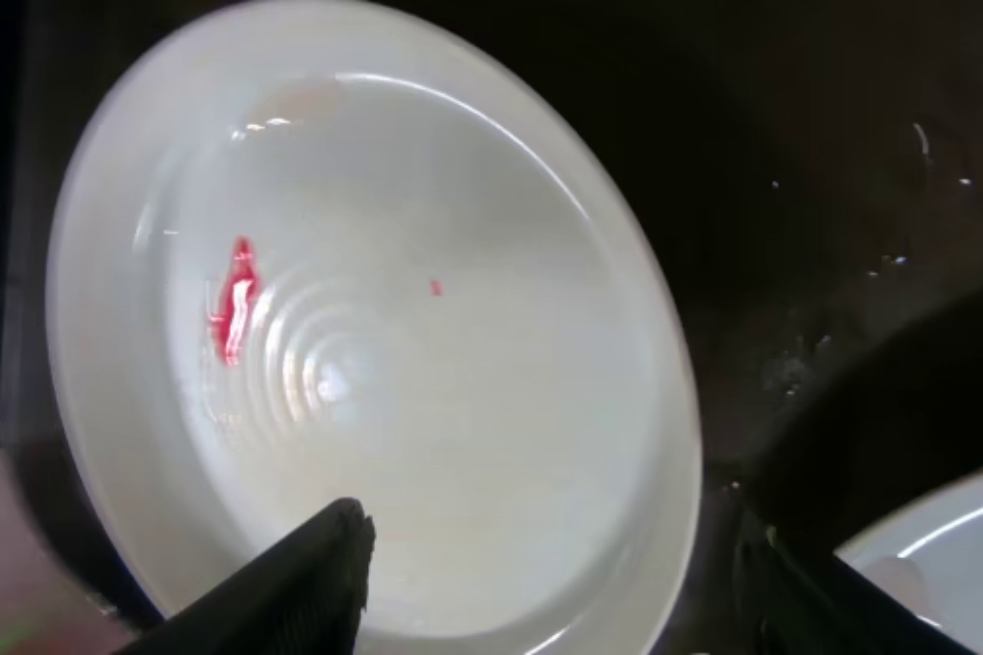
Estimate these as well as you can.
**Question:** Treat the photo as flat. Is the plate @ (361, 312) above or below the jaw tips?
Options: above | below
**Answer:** above

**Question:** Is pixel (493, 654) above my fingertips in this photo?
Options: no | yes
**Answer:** no

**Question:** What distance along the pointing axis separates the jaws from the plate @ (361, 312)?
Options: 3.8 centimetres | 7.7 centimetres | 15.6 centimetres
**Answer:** 7.7 centimetres

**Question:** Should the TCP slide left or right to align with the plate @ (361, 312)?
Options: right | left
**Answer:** left

